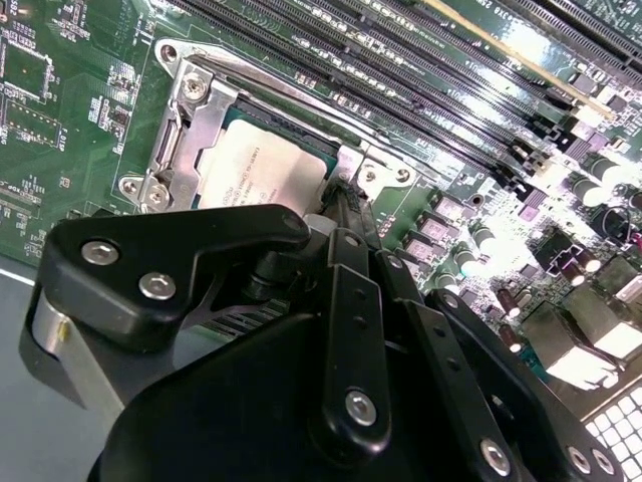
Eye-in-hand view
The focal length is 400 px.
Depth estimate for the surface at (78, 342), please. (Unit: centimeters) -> About 7.1 cm
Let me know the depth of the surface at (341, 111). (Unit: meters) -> About 0.142 m
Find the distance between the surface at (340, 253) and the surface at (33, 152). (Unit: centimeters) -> About 13.4 cm
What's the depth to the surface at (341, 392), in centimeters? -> About 6.6 cm
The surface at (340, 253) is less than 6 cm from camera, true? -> No
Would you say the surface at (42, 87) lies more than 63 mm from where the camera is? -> Yes
